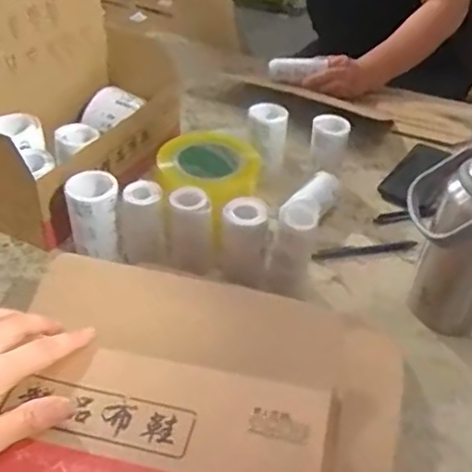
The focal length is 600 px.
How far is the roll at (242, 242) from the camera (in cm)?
67.8
